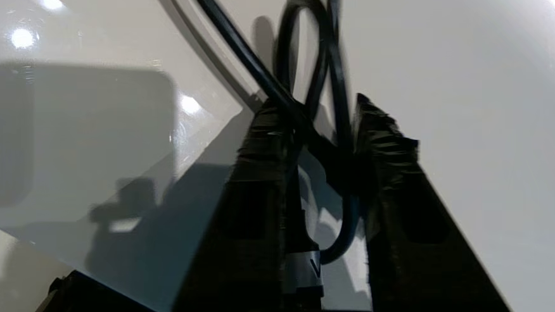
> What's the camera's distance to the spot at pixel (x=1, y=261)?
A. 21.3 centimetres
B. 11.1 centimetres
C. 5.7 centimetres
A. 21.3 centimetres
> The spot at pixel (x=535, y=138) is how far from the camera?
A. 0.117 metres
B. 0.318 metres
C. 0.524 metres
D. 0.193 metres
D. 0.193 metres
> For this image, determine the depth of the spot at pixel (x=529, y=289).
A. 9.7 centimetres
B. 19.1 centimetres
B. 19.1 centimetres
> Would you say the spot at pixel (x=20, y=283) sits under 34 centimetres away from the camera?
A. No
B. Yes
B. Yes
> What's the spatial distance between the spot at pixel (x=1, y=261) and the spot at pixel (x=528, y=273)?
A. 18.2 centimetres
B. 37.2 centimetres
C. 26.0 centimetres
C. 26.0 centimetres
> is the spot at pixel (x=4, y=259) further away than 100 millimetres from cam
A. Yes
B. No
A. Yes
